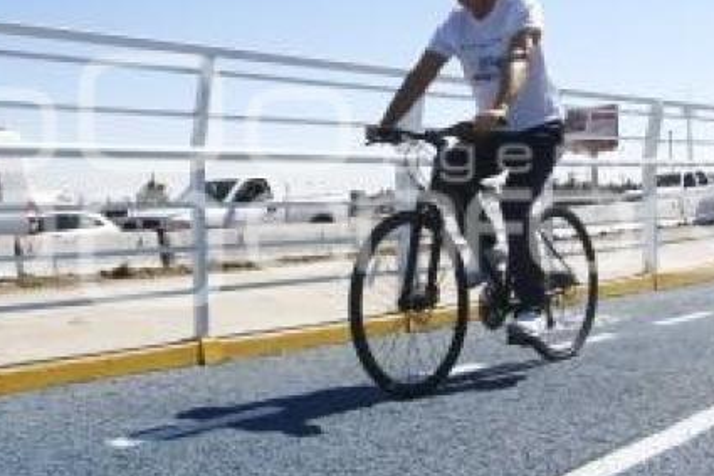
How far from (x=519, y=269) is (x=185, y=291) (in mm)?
1994

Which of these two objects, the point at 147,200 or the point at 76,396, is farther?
the point at 147,200

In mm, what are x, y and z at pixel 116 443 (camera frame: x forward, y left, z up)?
(4553, 881, -752)

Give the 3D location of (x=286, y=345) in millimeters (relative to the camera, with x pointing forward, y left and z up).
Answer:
(7342, 421, -644)

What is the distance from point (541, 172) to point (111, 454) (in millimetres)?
2669

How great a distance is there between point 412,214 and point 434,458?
5.60 feet

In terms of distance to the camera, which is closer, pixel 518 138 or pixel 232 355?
pixel 518 138

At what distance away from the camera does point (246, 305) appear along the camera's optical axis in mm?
9223

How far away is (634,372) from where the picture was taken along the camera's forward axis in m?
5.91

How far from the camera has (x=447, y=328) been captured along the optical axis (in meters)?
5.69

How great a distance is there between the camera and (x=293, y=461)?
4.20m

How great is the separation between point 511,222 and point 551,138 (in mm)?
474

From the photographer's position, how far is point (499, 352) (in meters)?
6.91

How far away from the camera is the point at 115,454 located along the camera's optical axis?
14.3ft

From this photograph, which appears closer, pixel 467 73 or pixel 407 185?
pixel 467 73

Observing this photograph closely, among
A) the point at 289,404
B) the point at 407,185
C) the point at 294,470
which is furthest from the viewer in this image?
the point at 407,185

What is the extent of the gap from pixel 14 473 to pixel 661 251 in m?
12.4

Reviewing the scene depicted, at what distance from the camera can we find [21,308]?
6.32 meters

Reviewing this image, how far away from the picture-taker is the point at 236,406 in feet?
17.5

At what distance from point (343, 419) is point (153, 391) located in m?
1.28

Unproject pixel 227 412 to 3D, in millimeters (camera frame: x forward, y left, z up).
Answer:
(5155, 540, -731)

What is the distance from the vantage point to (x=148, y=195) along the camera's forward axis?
773 cm

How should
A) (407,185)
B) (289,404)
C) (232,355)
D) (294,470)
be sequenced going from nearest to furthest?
1. (294,470)
2. (289,404)
3. (232,355)
4. (407,185)
